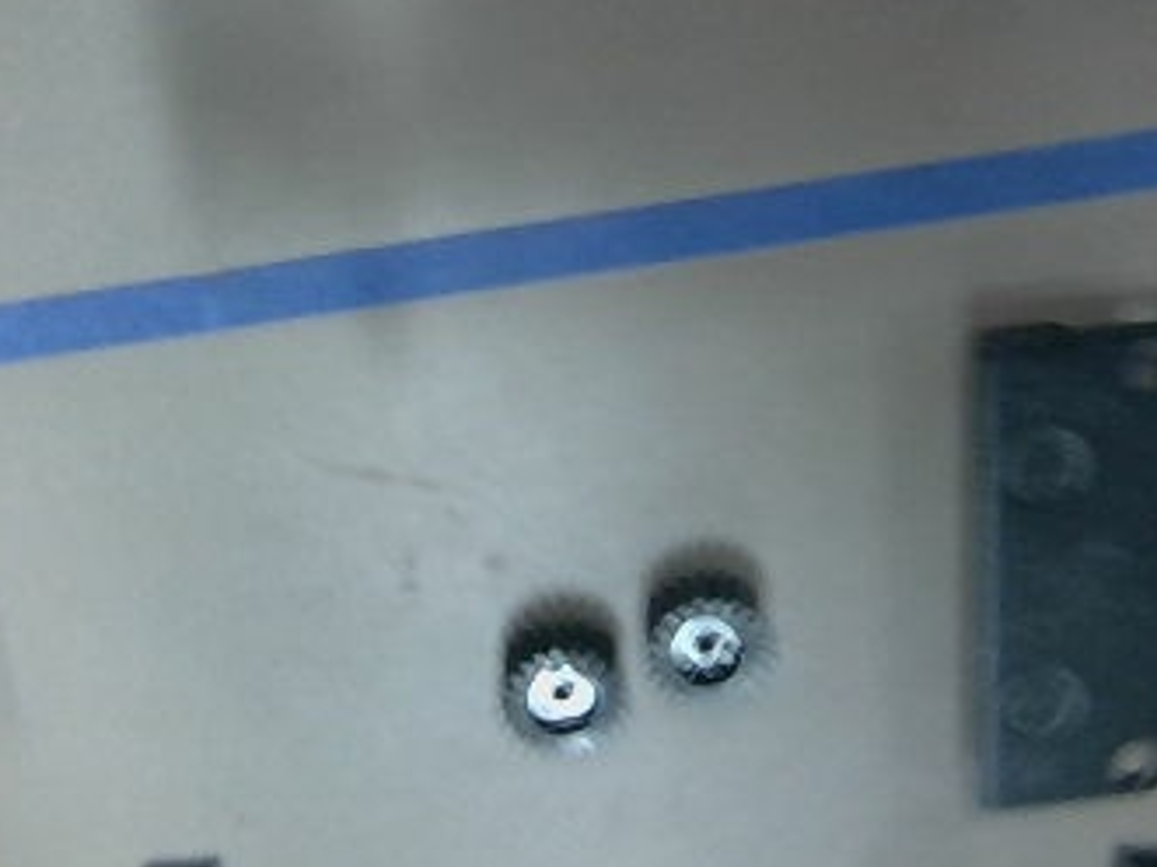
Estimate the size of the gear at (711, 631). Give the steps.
Physical size ≈ 2.0 cm
Opposite edges: (651, 631), (767, 631)
Size in pixels = 767 - 651 = 116 px
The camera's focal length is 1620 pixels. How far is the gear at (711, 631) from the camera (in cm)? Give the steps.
Depth = focal length * physical size / size in pixels = 1620 * 2.0 / 116 = 27.9 cm
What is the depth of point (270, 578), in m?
0.278
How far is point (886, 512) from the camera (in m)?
0.277
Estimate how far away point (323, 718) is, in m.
0.288
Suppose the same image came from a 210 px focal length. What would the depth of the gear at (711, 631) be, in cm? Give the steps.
Depth = focal length * physical size / size in pixels = 210 * 2.0 / 116 = 3.6 cm
